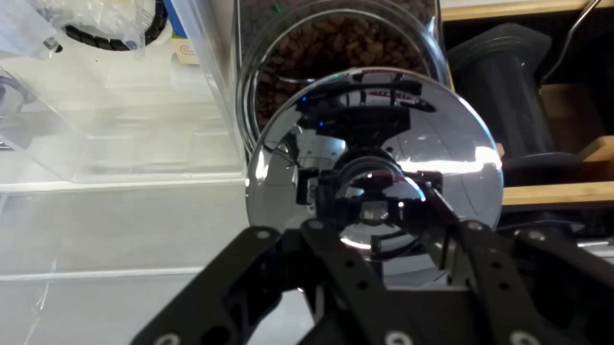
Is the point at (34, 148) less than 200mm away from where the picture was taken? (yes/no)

No

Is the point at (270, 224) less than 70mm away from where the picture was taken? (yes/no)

No

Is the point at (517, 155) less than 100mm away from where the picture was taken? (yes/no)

No

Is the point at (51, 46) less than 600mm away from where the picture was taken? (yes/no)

Yes

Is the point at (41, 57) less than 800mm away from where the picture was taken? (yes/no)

Yes

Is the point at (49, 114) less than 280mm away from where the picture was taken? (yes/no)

No

